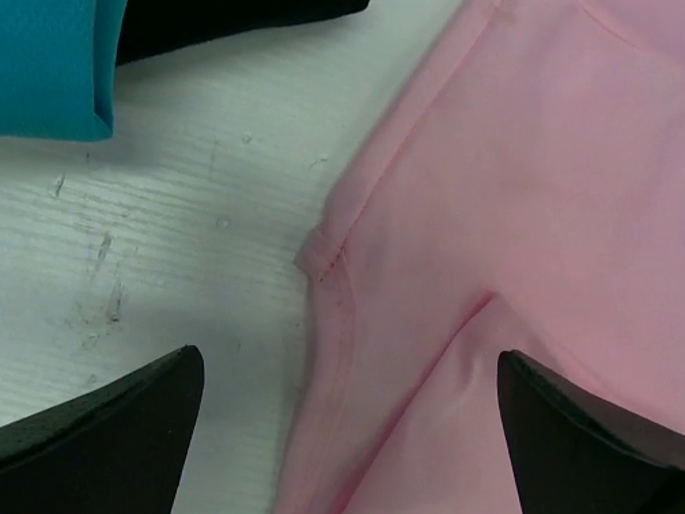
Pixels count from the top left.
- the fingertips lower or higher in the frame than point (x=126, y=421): higher
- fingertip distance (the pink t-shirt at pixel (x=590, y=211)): 5 inches
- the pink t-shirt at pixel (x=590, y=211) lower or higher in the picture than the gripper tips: higher
